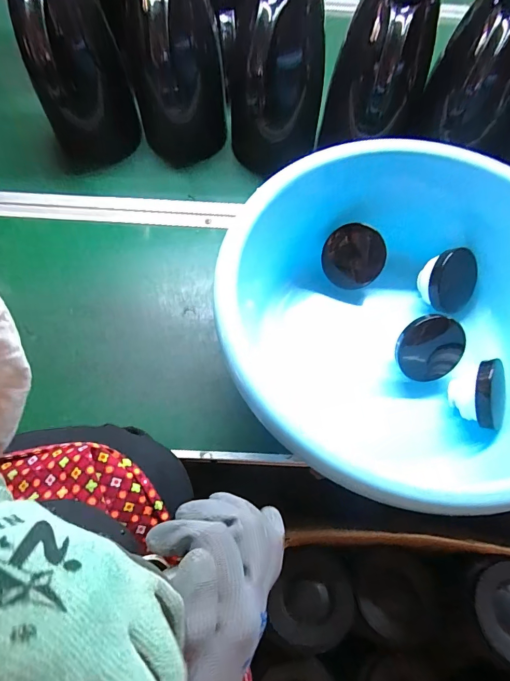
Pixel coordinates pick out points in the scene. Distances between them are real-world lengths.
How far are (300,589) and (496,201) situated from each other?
19.99 inches

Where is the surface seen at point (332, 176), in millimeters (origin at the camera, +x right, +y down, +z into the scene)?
(87, -173, 456)

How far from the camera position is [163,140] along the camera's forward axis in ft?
2.319

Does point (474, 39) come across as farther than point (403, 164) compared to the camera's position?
Yes

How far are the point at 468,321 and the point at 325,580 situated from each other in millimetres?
384

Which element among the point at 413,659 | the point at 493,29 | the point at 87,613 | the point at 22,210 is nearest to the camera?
the point at 87,613

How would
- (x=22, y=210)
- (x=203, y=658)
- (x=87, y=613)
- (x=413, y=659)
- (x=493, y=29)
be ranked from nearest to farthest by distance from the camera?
1. (x=87, y=613)
2. (x=203, y=658)
3. (x=413, y=659)
4. (x=493, y=29)
5. (x=22, y=210)

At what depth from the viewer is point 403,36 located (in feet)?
1.582

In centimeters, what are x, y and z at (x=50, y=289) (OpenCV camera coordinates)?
(-27.3, -6.0, 52.8)

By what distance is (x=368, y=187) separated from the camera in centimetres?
47.3

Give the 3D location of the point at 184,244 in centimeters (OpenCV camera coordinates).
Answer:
(-9.7, -12.4, 55.8)

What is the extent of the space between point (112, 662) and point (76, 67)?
698 mm

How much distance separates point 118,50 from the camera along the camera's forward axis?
1.898 ft

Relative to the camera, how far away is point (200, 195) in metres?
0.592

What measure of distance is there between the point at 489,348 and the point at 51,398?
1.753ft

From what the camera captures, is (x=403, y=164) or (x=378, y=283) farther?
(x=378, y=283)

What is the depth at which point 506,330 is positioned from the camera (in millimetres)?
466

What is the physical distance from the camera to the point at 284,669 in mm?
417

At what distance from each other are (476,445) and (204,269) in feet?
1.312

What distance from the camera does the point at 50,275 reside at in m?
0.536

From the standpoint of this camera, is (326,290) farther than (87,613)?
Yes

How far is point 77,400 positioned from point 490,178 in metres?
0.517

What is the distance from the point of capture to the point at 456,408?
0.440m
